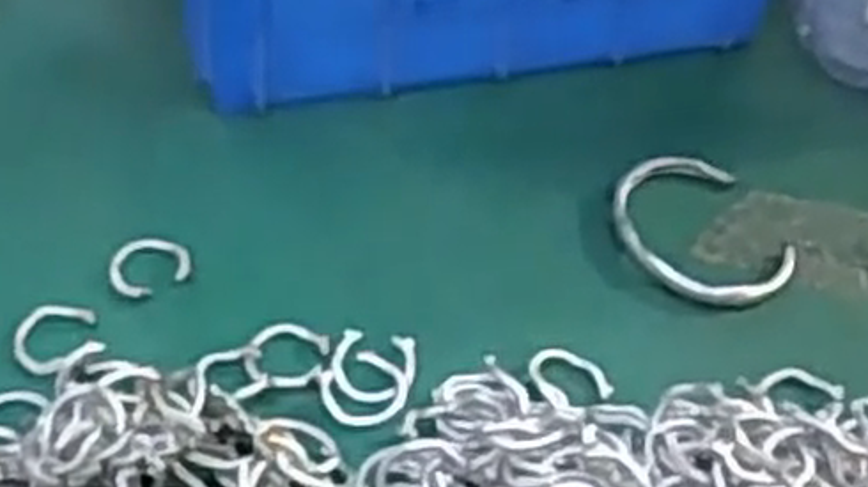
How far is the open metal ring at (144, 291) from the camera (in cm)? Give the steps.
Endpoints: (107, 268), (192, 268)
Actual span ≈ 2.8 cm
Apparent span = 192 - 107 = 85 px
Focal length ≈ 1340 px
Depth = focal length × actual span / apparent span = 1340 × 2.8 / 85 = 44.1 cm
